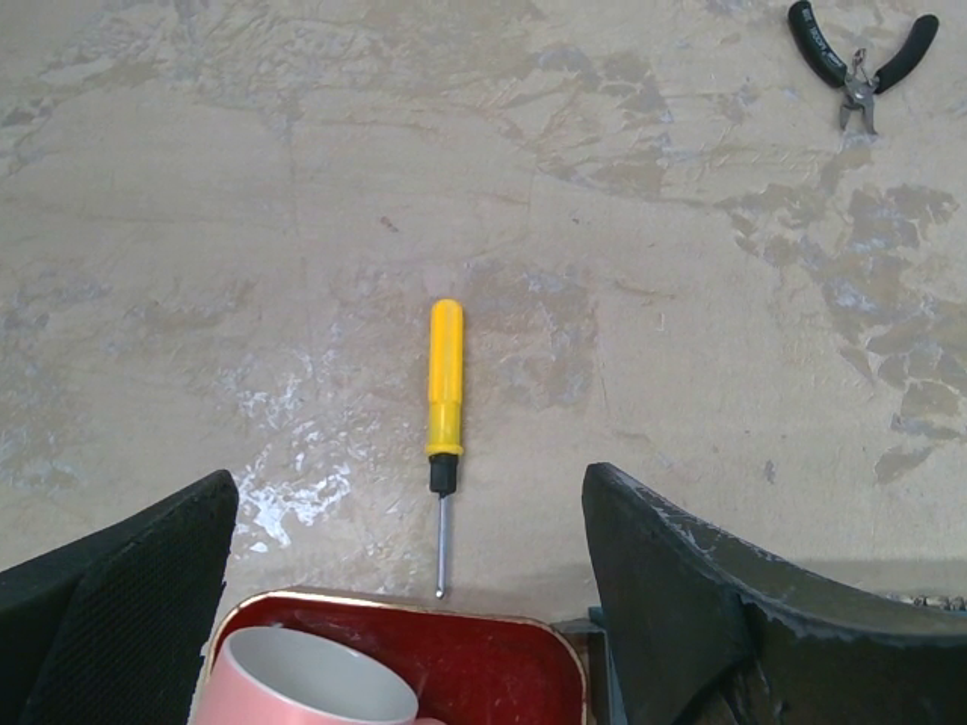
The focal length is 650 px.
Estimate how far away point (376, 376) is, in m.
0.342
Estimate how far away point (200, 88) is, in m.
0.397
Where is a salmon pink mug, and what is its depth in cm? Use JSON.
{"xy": [289, 678], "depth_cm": 24.6}
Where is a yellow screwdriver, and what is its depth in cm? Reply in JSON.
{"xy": [444, 449], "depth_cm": 31.4}
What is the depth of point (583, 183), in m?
0.370
